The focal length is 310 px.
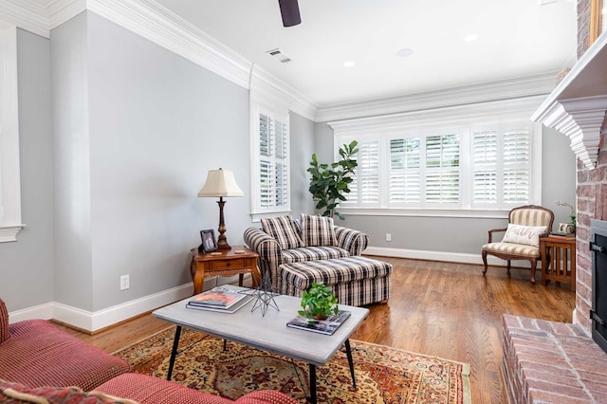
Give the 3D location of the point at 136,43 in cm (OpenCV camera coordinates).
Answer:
(-148, -140, 276)

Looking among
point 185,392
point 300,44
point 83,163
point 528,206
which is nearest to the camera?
point 185,392

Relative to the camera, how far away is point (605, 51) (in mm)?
1120

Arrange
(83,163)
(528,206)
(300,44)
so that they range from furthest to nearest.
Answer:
(528,206) → (300,44) → (83,163)

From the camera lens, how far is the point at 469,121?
4820mm

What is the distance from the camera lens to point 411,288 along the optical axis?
3.65m

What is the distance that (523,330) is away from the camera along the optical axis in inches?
69.3

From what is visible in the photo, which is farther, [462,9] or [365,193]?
[365,193]

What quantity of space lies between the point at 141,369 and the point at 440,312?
2.47 meters

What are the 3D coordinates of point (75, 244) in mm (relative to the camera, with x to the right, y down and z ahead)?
(-1876, 347, 2568)

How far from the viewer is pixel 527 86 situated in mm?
4375

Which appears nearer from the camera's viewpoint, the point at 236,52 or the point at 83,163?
the point at 83,163

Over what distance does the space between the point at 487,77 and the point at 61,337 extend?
5.29 meters

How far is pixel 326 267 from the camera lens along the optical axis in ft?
9.52

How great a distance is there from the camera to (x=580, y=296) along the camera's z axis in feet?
6.18

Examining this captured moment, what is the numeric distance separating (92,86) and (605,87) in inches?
127

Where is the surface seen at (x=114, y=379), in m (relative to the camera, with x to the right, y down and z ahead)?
(-0.70, 0.65, 1.15)

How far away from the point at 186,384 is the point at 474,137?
4.91m

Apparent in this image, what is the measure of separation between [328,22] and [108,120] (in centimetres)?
216

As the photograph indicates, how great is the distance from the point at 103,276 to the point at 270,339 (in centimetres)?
182

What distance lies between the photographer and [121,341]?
90.5 inches

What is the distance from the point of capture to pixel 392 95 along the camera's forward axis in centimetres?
513
